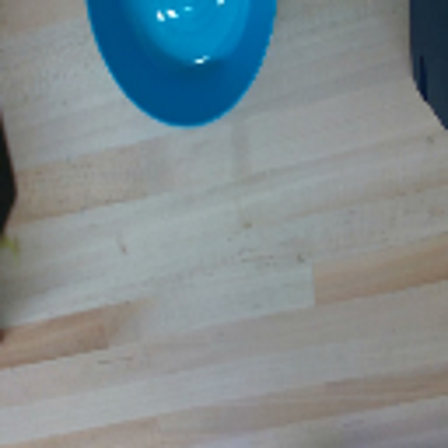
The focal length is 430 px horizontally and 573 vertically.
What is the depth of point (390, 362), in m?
0.425
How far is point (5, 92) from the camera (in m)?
0.325
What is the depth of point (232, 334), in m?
0.411
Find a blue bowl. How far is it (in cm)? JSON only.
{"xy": [183, 57], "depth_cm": 31.6}
